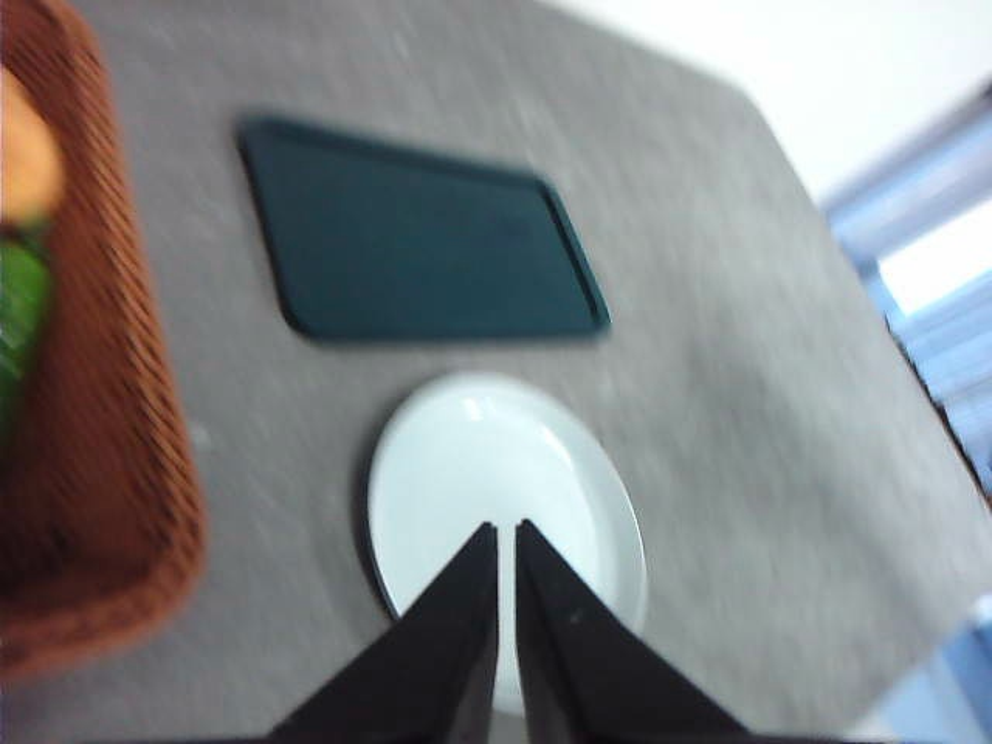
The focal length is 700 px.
1. To get the long green vegetable at 25,279 farther from the gripper, should someone slide it right or left in the camera image?
A) left
B) right
A
2. To slide the long green vegetable at 25,279 away from the centre of the photo, which side of it should I push, right or left?
A) left
B) right
B
